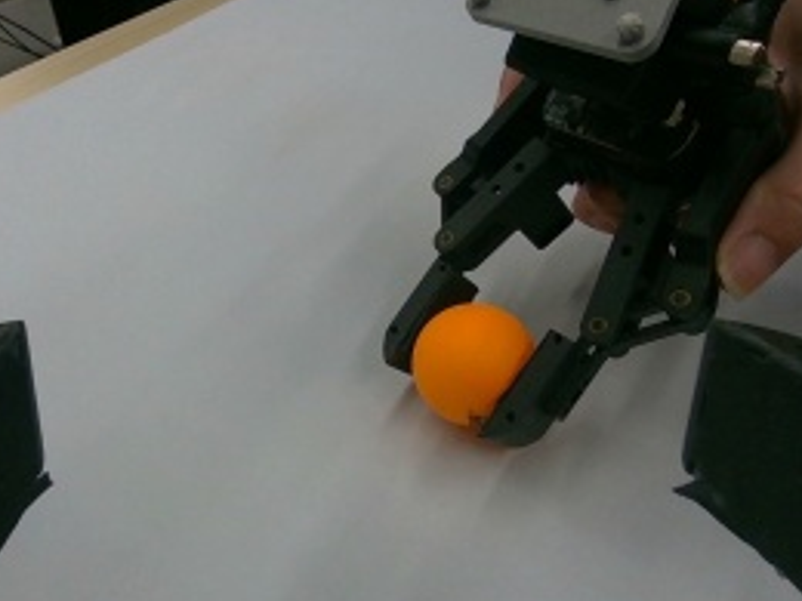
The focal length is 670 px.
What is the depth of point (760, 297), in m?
0.282
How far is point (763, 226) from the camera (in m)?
0.180
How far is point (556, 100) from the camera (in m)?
0.215
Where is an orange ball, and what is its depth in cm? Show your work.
Position in the image: (473, 349)
Edge pixels: (432, 406), (501, 308)
Apparent size = √((501 − 432)² + (406 − 308)²) = 120 px
Real size ≈ 3.9 cm
Distance from the camera = focal length × real size ÷ apparent size = 670 × 3.9 ÷ 120 = 21.8 cm
